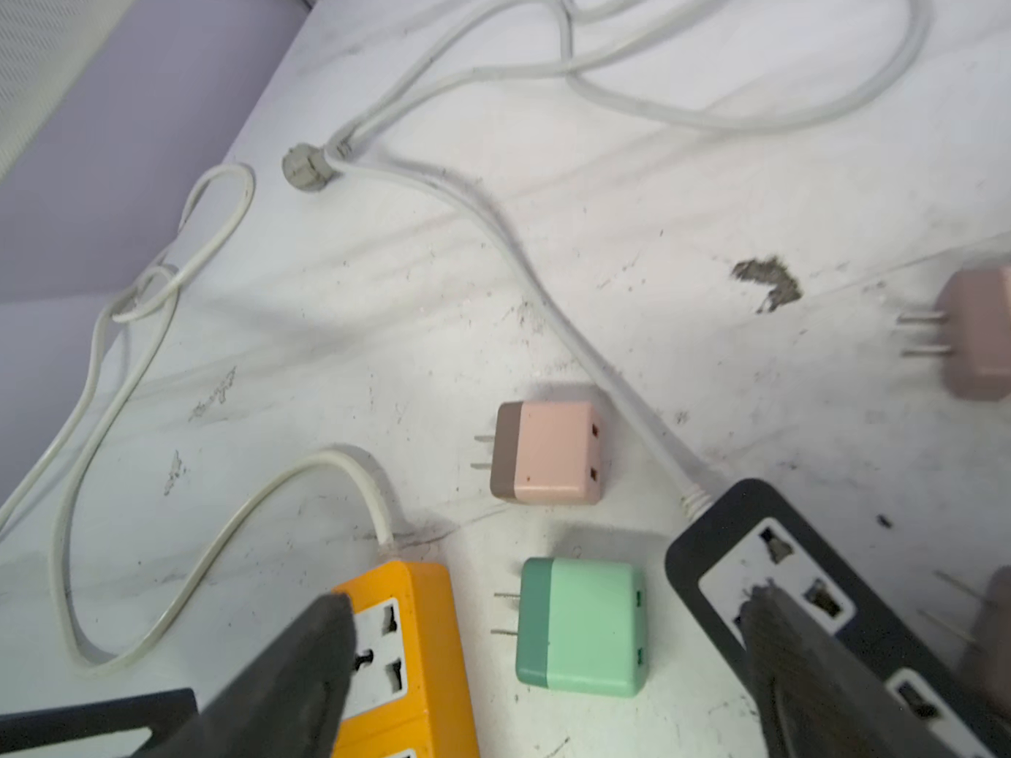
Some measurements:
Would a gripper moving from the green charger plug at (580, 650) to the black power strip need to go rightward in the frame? yes
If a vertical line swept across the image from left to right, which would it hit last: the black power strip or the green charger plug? the black power strip
